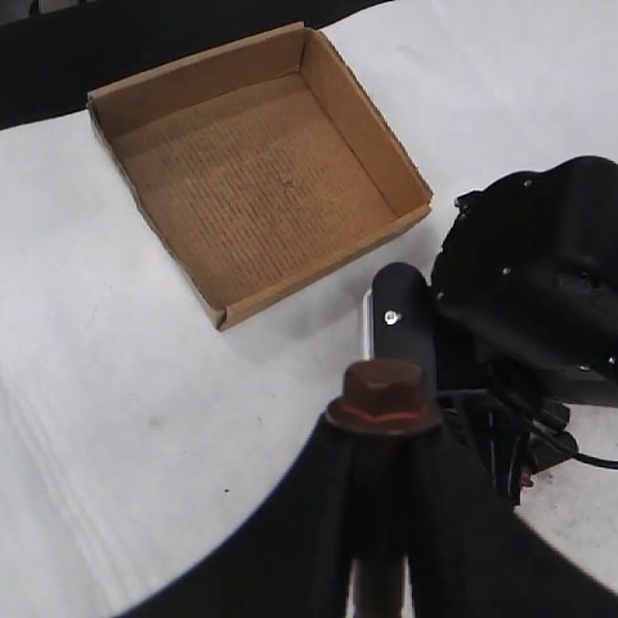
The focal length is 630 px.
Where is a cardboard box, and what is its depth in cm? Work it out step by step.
Position in the image: (259, 179)
Edges: (201, 53), (327, 273)
Size in pixels = sqrt((327 - 201)^2 + (273 - 53)^2) = 254 px
True size: about 15.8 cm
Depth = focal length * true size / size in pixels = 630 * 15.8 / 254 = 39.2 cm
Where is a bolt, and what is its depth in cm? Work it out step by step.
Position in the image: (385, 393)
Edges: (339, 397), (429, 397)
Size in pixels = 429 - 339 = 90 px
True size: about 1.6 cm
Depth = focal length * true size / size in pixels = 630 * 1.6 / 90 = 11.2 cm
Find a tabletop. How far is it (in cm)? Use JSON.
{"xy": [108, 424], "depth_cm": 34.3}
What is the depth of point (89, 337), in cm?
35.6
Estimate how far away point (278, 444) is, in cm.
36.6
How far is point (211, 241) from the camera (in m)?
0.395
